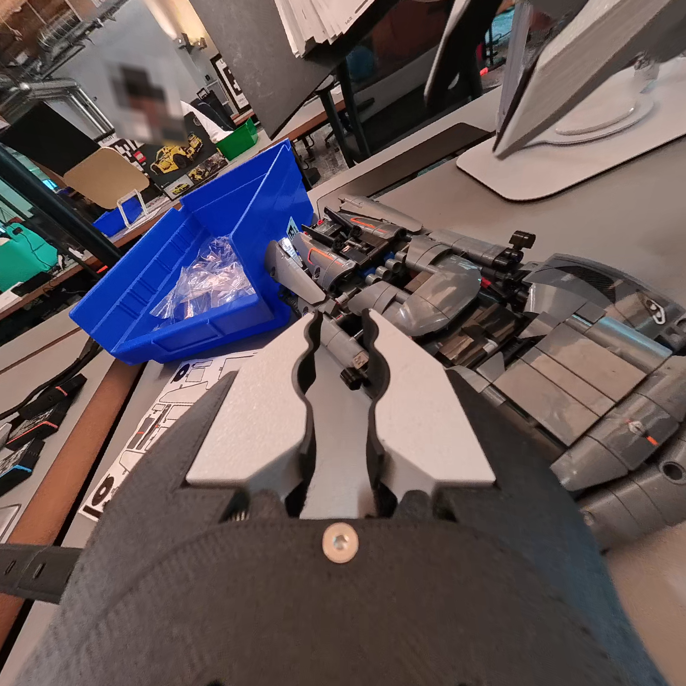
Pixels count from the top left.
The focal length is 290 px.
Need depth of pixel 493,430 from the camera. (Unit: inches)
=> 2.9 inches.
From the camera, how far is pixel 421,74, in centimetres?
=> 101.7 centimetres.
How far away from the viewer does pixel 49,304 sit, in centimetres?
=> 193.2 centimetres.
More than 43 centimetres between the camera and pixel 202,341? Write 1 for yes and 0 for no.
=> 0
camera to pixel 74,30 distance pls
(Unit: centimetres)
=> 473.6 centimetres.
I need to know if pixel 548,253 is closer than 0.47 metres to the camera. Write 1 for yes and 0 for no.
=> 1
